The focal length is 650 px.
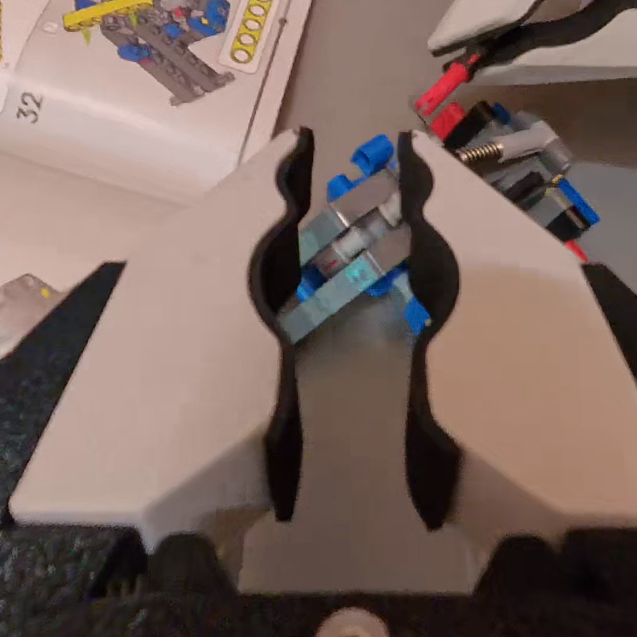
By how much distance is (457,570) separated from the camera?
0.207m

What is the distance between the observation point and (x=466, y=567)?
0.207m

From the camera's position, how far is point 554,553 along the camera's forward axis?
0.066 m

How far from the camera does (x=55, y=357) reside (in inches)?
3.33

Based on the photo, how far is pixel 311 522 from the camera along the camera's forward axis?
0.663 feet

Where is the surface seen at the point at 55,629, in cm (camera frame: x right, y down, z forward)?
(-2.0, 2.4, 5.8)

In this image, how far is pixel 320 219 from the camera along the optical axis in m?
0.173

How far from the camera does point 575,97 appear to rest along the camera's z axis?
24.9cm

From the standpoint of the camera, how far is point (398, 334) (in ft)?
0.713

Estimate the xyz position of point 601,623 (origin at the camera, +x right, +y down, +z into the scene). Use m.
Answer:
(0.023, 0.023, 0.055)

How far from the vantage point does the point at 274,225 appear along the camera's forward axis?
0.103m

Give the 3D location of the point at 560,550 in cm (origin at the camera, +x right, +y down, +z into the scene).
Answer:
(2.4, 2.1, 6.6)
